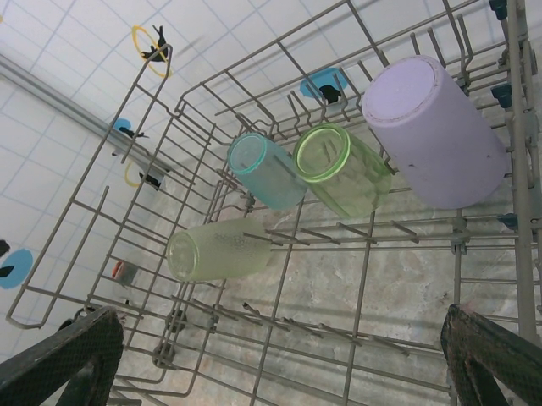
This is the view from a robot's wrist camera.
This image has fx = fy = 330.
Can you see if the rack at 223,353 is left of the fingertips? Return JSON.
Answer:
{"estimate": true}
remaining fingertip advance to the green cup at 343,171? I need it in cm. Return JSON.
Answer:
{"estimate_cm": 22.5}
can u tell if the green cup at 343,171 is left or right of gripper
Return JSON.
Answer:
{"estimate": "right"}
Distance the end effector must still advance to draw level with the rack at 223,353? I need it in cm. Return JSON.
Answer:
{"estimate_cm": 24.9}
